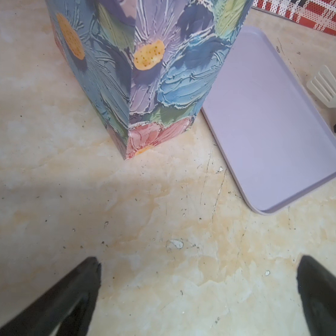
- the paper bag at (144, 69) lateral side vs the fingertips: left
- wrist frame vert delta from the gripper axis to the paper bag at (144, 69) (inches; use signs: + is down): -2.8
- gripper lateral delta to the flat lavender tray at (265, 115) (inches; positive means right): +5.2
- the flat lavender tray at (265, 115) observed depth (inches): 15.3
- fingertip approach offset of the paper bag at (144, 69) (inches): 4.0
